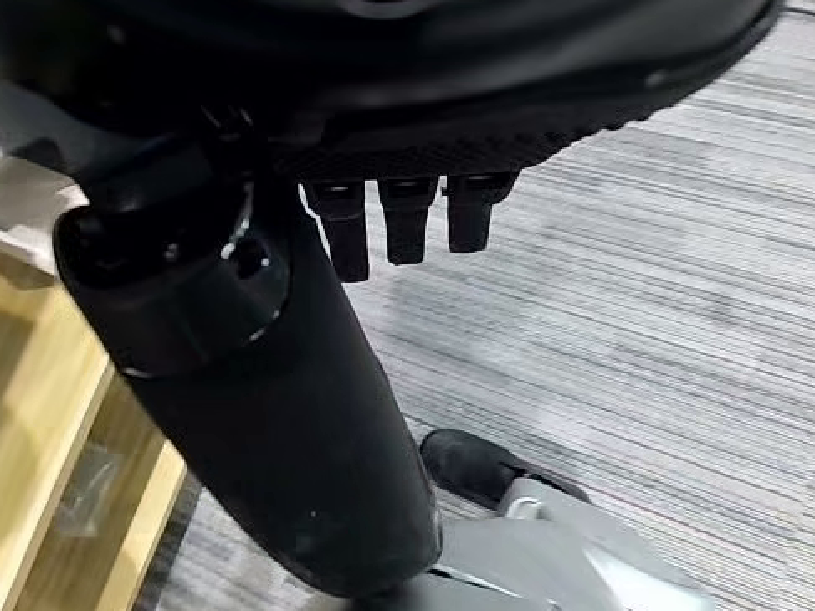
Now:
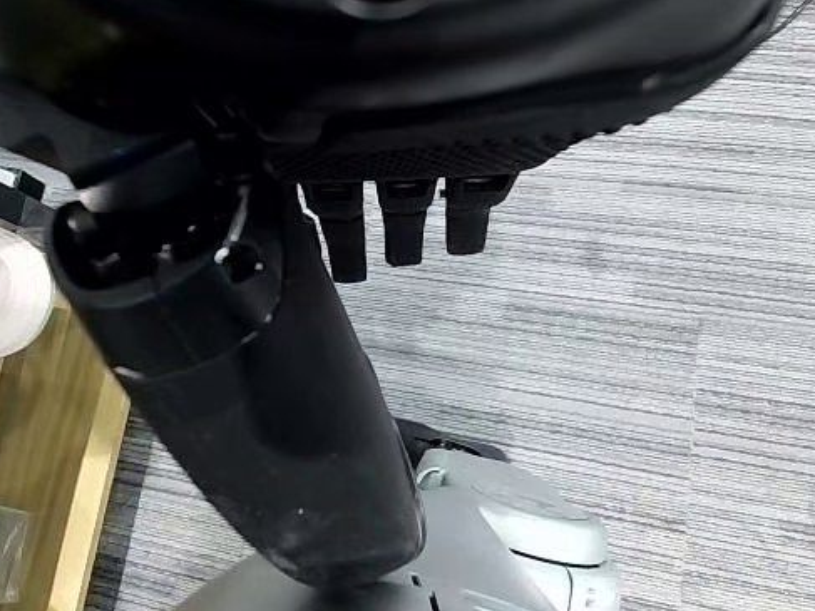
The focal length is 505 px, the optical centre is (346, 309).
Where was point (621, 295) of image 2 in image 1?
[746, 357]
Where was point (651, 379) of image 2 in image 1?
[764, 451]
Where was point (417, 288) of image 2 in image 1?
[522, 311]
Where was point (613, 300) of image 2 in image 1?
[736, 361]
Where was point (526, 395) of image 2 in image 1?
[621, 442]
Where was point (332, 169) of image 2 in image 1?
on the gripper
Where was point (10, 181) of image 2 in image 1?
hidden
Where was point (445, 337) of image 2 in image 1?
[545, 365]
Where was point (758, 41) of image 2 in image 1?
on the gripper
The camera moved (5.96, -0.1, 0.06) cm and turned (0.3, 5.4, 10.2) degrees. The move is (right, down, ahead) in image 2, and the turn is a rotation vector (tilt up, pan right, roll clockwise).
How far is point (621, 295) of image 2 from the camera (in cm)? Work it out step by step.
Same point in image 1: (746, 357)
Lens distortion: small
Without the rotation = (746, 357) rotated by (-0.3, -5.4, -10.2) degrees = (676, 294)
Parallax in x = 676 - 621 = 55 px
Pixels from centre = 676 - 346 = 330 px
Depth = (focal length * move right - pixels from centre * move ahead) / parallax = (505 * 5.96 - 330 * 0.06) / 55 = (3009.8 - 19.8) / 55 = 2990 / 55 = 54.4 cm
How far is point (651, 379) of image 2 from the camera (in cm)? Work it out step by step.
Same point in image 1: (764, 451)
Lens distortion: small
Without the rotation = (764, 451) rotated by (-0.3, -5.4, -10.2) degrees = (707, 377)
Parallax in x = 707 - 651 = 56 px
Pixels from centre = 707 - 346 = 361 px
Depth = (focal length * move right - pixels from centre * move ahead) / parallax = (505 * 5.96 - 361 * 0.06) / 56 = (3009.8 - 21.66) / 56 = 2988.14 / 56 = 53.4 cm
